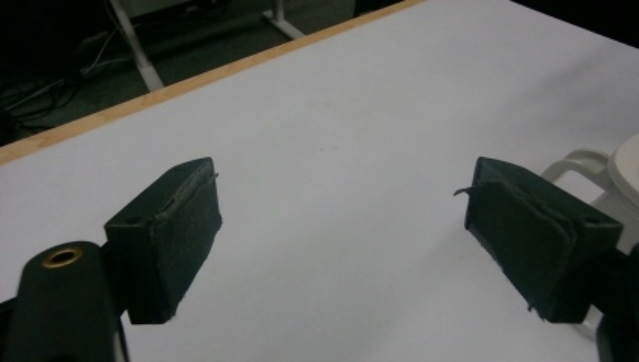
What's the camera depth reading for the surface at <452, 258> (cm)?
Answer: about 26.0 centimeters
What's the camera depth reading for the surface at <15, 109> (cm)?
Answer: about 137.8 centimeters
What's the camera depth reading for the surface at <246, 33> (cm)?
Answer: about 176.1 centimeters
What's the camera depth reading for the surface at <397, 121> (cm)?
Answer: about 36.7 centimeters
What's the camera depth reading for the surface at <473, 208> (cm)?
Answer: about 9.6 centimeters
What's the camera depth reading for the surface at <287, 39> (cm)?
Answer: about 170.7 centimeters
What's the distance to the surface at <379, 153> from the camera position (cm)?
Answer: about 33.4 centimeters
